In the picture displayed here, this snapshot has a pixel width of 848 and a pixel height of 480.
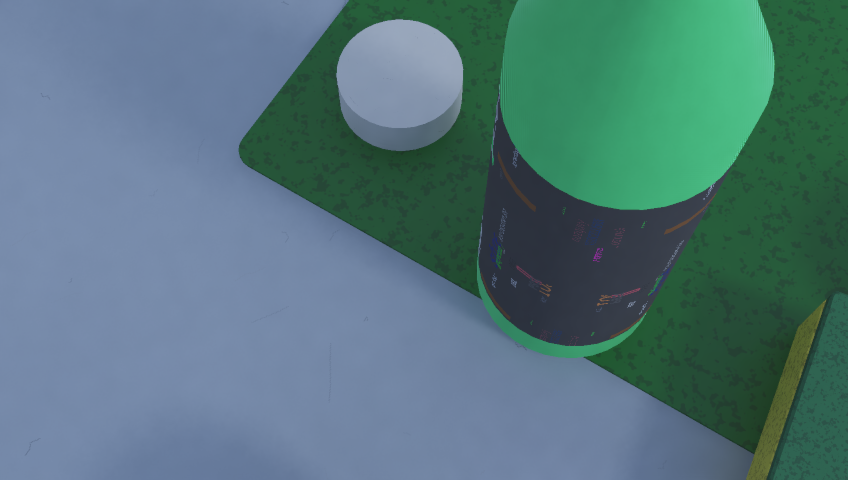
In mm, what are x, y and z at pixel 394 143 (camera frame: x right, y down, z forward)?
(-12, -39, 434)

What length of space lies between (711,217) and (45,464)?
0.271 metres

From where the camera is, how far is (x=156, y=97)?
1.480 ft

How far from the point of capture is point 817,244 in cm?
42.4

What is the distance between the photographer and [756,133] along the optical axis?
0.443m

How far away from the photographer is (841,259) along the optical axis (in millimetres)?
421

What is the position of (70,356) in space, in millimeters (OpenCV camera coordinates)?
(-134, 44, 406)

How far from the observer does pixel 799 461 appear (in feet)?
1.153

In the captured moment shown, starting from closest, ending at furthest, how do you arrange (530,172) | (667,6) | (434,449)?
1. (667,6)
2. (530,172)
3. (434,449)

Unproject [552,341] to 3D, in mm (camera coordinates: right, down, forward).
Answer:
(47, 37, 390)

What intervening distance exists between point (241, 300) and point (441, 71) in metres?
0.121

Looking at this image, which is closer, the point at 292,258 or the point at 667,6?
the point at 667,6

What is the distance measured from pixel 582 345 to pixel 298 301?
0.110 meters

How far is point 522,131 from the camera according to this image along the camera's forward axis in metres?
0.279

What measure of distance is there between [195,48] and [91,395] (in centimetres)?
15.5

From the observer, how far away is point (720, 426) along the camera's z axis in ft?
1.295

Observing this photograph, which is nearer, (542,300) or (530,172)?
(530,172)

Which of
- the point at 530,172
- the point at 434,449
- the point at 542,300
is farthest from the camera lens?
the point at 434,449

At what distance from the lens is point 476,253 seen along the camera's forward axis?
0.422 meters

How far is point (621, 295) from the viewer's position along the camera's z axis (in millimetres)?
345

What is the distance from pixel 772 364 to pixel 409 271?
142mm

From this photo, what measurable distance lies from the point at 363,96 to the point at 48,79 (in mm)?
138

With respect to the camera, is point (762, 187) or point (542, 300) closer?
point (542, 300)
